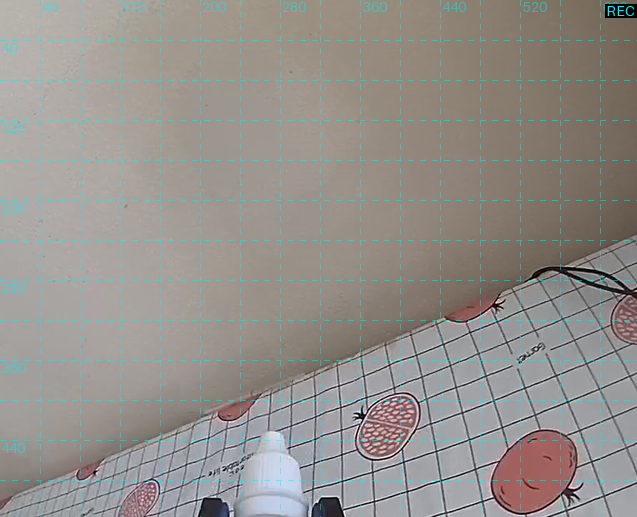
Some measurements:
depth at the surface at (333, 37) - 41 cm
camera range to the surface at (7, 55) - 40 cm
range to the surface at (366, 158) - 47 cm
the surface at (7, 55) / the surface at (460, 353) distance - 55 cm
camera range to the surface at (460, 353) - 43 cm
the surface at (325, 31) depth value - 41 cm
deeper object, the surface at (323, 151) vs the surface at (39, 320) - the surface at (39, 320)
